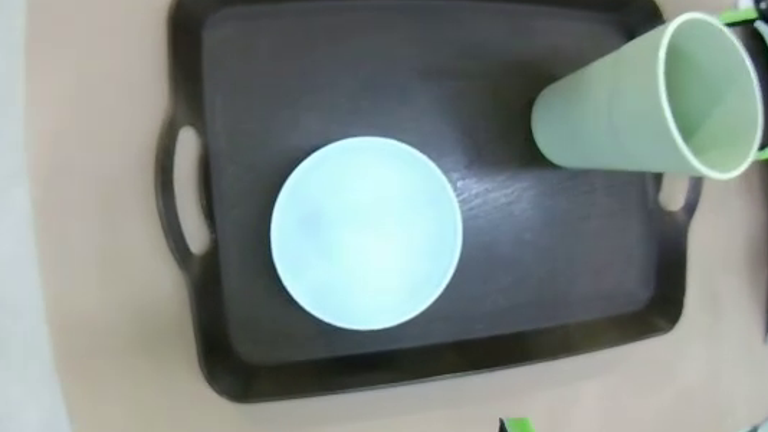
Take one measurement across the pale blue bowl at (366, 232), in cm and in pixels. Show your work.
Actual size ≈ 12.0 cm
Opposite edges: (366, 137), (366, 330)
Size in the image = 330 - 137 = 193 px
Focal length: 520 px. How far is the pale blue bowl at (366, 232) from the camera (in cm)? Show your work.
Distance = focal length × actual size / size in the image = 520 × 12.0 / 193 = 32.3 cm
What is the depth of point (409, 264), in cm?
32.5
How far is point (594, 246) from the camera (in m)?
0.42
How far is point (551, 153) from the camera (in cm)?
37.0
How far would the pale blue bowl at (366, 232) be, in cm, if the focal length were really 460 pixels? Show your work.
Distance = focal length × actual size / size in the image = 460 × 12.0 / 193 = 28.6 cm
